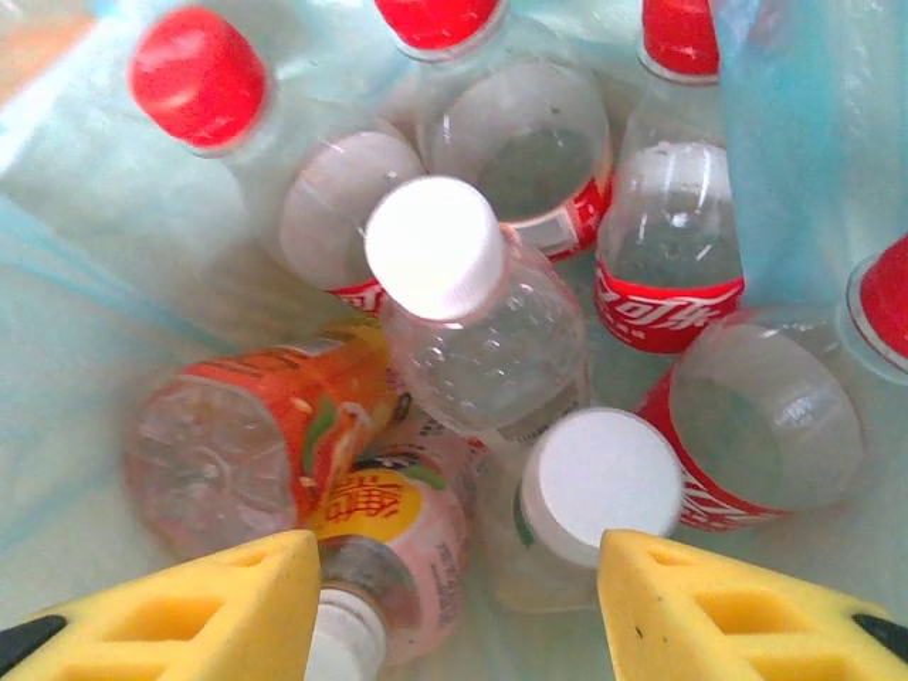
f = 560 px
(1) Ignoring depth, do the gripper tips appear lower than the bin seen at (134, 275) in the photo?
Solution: yes
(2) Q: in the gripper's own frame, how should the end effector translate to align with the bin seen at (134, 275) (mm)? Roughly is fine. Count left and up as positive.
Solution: (+94, +20)
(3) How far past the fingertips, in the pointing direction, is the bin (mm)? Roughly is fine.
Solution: 87
